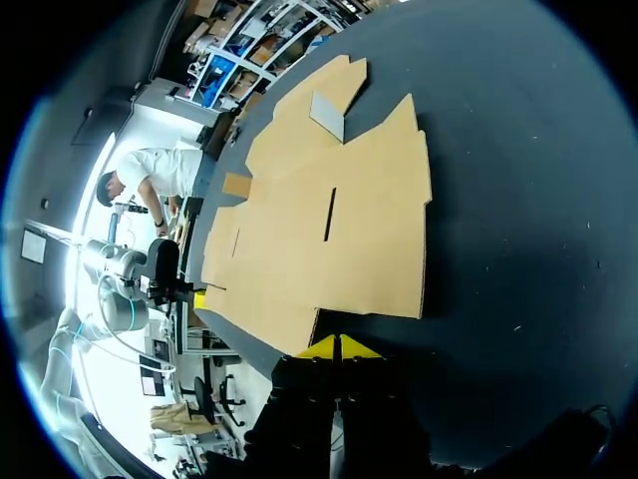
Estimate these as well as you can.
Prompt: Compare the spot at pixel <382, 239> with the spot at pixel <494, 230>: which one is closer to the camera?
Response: spot at pixel <494, 230>

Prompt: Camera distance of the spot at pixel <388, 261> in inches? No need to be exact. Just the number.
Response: 4

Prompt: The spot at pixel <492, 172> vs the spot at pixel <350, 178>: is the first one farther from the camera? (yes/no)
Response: no

